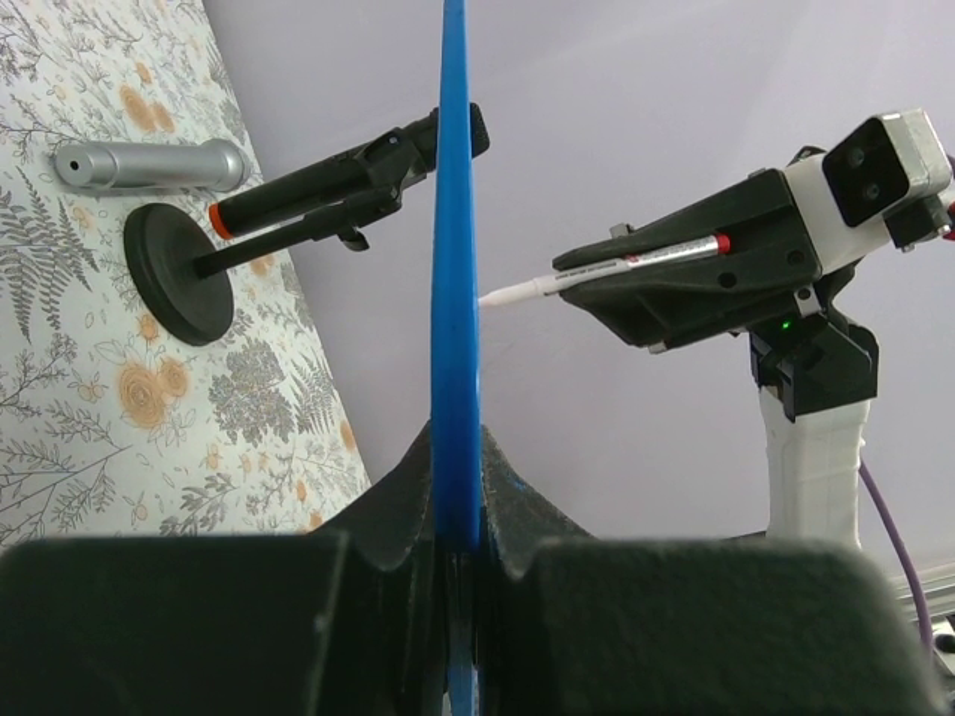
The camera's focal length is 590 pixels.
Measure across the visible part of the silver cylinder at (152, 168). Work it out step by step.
True size ≈ 3.2 cm
Endpoints: (152, 143), (152, 187)
Apparent size = 187 − 143 = 44 px
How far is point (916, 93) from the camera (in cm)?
71.2
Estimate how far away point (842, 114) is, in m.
0.719
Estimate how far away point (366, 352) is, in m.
0.787
